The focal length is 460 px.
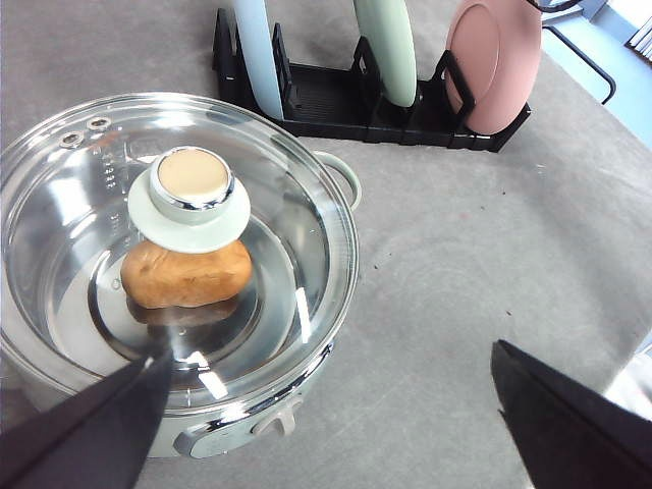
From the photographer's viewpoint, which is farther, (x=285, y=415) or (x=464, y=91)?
(x=464, y=91)

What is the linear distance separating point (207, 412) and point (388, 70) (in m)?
0.421

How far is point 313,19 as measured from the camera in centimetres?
73.8

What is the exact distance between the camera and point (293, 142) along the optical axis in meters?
0.381

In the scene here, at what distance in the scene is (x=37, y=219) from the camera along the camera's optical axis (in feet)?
1.024

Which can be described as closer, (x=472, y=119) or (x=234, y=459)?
(x=234, y=459)

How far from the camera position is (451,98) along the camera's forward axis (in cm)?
66.1

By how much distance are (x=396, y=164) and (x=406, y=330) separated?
0.780 ft

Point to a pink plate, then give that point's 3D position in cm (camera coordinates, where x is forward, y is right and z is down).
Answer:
(494, 61), at (55.7, 18.6, -21.8)

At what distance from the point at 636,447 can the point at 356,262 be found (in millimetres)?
262

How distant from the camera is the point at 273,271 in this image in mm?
425

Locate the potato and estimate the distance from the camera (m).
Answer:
(188, 274), 0.341 m

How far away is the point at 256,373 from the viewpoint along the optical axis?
0.288 meters

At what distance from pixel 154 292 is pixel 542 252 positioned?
490 mm

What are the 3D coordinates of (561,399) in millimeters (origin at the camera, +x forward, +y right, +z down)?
(93, 45, 31)

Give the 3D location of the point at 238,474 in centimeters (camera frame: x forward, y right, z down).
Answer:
(37.0, -8.0, 18.3)

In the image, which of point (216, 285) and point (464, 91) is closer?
point (216, 285)

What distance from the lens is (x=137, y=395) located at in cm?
10.1

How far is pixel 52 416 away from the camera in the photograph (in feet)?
0.287
